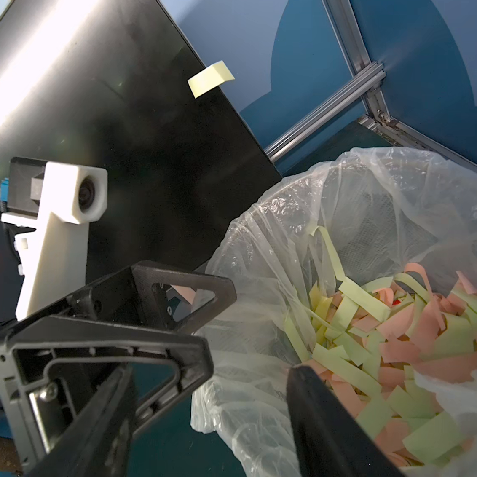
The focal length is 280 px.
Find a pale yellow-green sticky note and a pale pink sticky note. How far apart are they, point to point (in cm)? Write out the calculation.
Pale yellow-green sticky note: pixel (215, 74), depth ~ 29.1 cm
Pale pink sticky note: pixel (395, 350), depth ~ 29.9 cm
Offset across the image ~ 32.8 cm
Depth offset = 29.9 - 29.1 = 0.8 cm
Straight-line distance = sqrt(offset across the image**2 + depth offset**2) = sqrt(32.8**2 + 0.8**2) = 32.8 cm
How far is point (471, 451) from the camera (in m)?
0.13
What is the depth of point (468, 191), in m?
0.18
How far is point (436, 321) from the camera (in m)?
0.30
